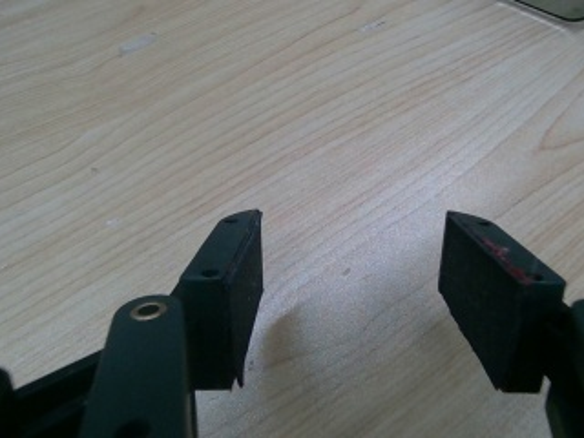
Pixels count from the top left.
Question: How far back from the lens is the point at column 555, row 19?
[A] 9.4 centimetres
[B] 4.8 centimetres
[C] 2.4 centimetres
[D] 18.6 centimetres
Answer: D

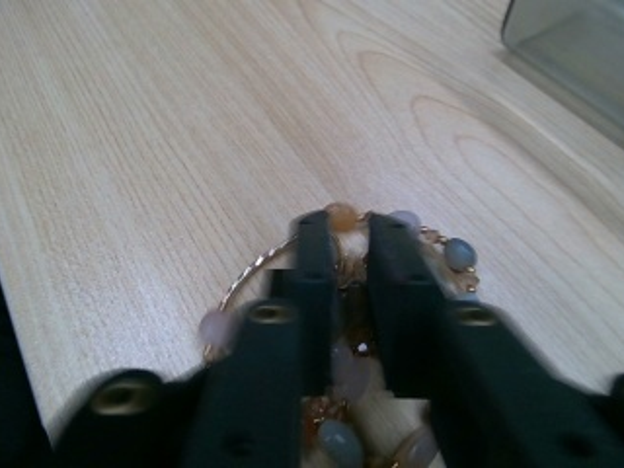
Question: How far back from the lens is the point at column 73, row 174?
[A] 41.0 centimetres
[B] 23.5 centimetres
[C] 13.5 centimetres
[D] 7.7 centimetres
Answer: C

